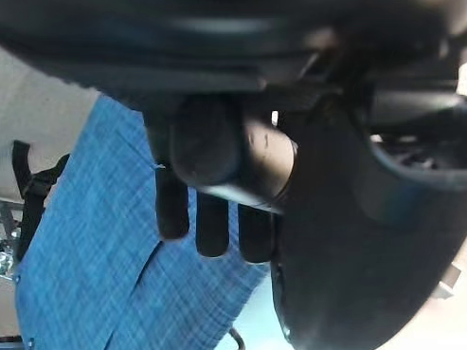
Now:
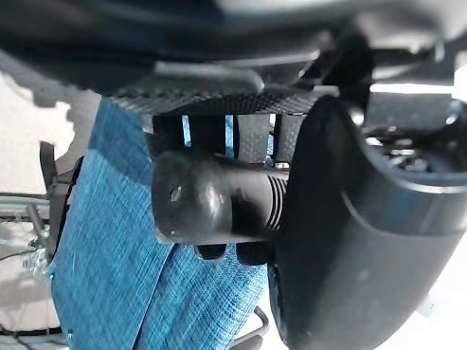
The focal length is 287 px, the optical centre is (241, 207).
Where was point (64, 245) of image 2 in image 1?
[36, 245]
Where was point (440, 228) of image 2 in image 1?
on the gripper
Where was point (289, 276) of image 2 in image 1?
on the gripper
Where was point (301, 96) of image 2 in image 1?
on the gripper
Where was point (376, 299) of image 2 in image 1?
on the gripper
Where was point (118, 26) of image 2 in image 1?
on the gripper
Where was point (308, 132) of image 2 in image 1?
on the gripper
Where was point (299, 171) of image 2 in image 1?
on the gripper
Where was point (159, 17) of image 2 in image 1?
on the gripper
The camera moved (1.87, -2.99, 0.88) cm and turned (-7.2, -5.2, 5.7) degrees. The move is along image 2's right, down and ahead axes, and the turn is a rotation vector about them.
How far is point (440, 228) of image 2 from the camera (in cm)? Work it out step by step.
Match in image 1: it moves with the camera, so can't triangulate
Depth by eye ~ 4.9 cm
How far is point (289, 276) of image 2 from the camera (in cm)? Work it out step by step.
Match in image 1: it moves with the camera, so can't triangulate
Depth by eye ~ 7.2 cm
